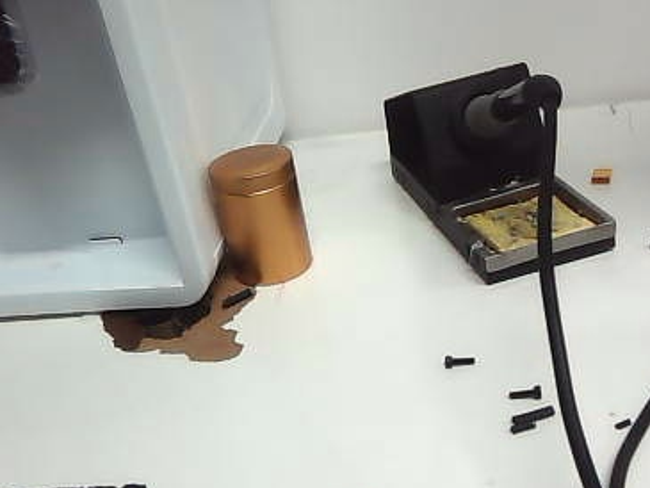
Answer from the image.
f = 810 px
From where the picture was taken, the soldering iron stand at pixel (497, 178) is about 47 cm away.
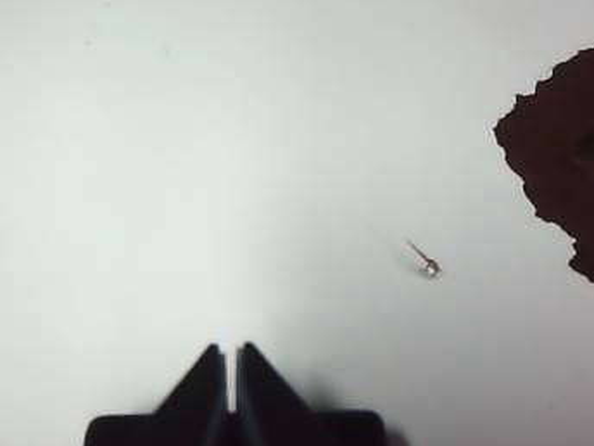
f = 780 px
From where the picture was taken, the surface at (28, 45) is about 22 cm away.
